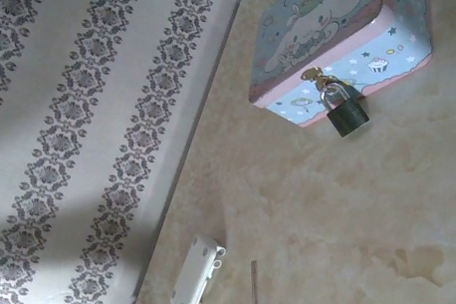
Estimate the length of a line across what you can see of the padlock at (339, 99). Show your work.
Actual span ≈ 6.7 cm
Endpoints: (318, 68), (358, 127)
Apparent span = √((358 − 318)² + (127 − 68)²) = 71 px
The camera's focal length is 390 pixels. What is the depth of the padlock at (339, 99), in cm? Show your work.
Distance from the camera = focal length × actual span ÷ apparent span = 390 × 6.7 ÷ 71 = 36.8 cm
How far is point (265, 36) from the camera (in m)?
0.438
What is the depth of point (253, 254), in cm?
45.8
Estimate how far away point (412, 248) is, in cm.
29.4
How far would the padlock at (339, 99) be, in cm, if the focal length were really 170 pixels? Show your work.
Distance from the camera = focal length × actual span ÷ apparent span = 170 × 6.7 ÷ 71 = 16.0 cm
